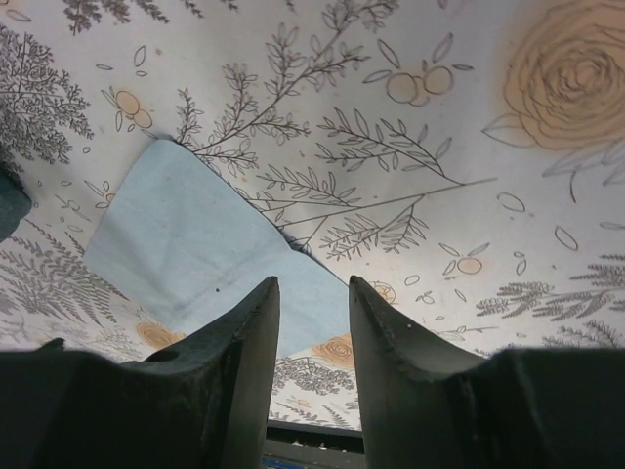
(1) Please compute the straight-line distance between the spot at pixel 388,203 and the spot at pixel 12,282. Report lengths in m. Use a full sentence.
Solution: The vector from the spot at pixel 388,203 to the spot at pixel 12,282 has a length of 0.308 m.
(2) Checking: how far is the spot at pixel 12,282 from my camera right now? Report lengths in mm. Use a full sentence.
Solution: Relative to the camera, the spot at pixel 12,282 sits at a depth of 295 mm.
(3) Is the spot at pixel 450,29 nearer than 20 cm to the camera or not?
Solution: yes
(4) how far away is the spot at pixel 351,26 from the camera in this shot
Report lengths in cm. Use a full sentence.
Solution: The spot at pixel 351,26 appears at a camera distance of 10.8 cm.
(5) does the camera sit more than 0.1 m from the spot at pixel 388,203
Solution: yes
